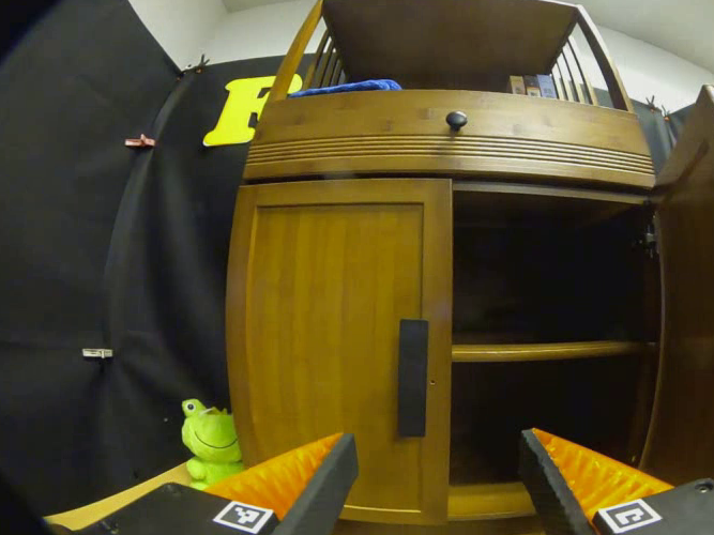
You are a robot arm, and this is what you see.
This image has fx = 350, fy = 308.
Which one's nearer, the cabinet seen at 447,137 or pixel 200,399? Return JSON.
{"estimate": "cabinet seen at 447,137"}

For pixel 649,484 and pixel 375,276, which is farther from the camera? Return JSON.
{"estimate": "pixel 375,276"}

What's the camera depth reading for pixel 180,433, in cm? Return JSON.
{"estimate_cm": 89.8}

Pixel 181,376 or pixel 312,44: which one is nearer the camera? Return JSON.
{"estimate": "pixel 181,376"}

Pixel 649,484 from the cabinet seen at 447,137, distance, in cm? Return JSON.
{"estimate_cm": 44.2}

